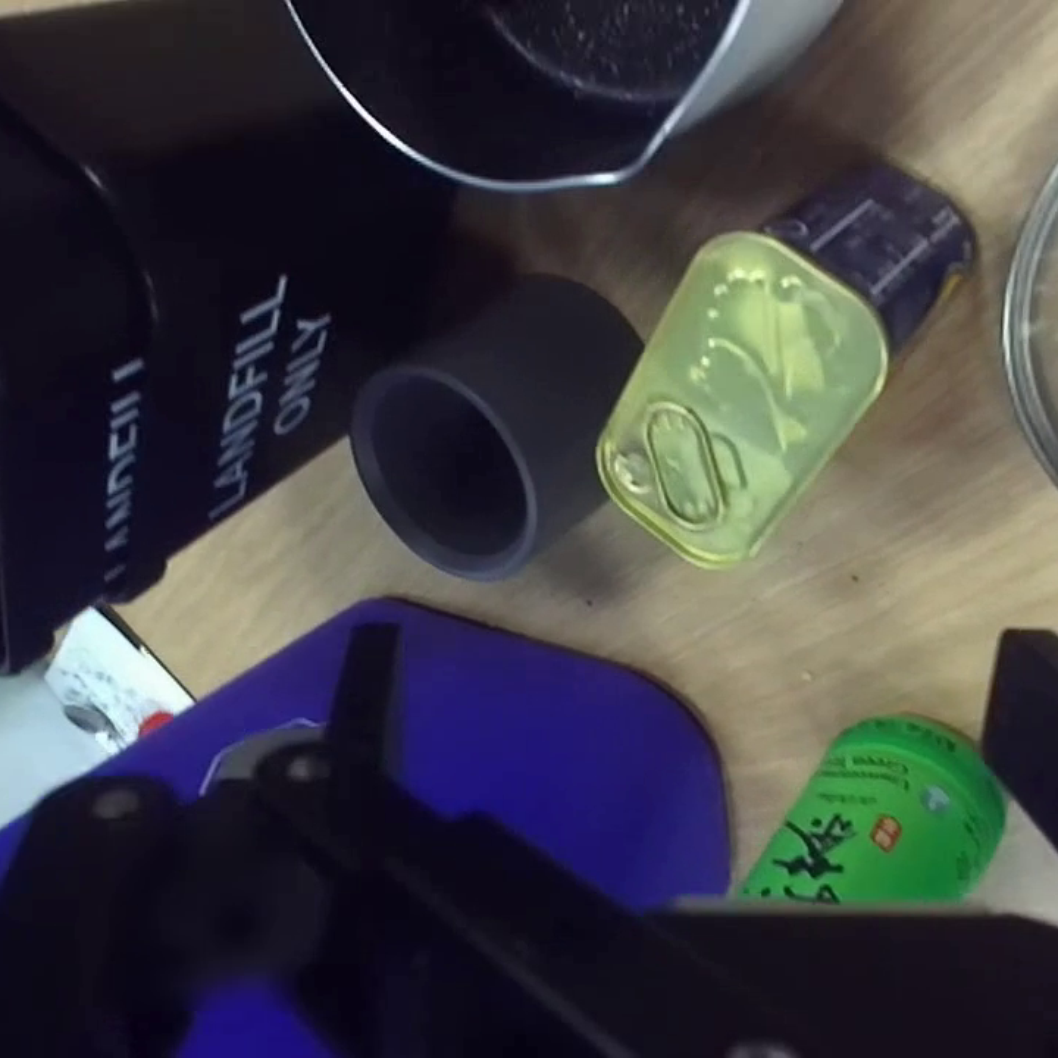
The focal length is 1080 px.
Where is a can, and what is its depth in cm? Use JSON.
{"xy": [783, 397], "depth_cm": 27.0}
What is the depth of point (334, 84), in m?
0.353
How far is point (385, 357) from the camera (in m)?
0.442
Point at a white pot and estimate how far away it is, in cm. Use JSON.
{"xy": [757, 74], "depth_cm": 28.5}
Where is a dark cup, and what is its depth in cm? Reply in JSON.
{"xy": [563, 390], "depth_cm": 36.7}
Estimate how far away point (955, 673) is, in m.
0.373
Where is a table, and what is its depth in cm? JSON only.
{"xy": [913, 588], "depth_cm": 36.7}
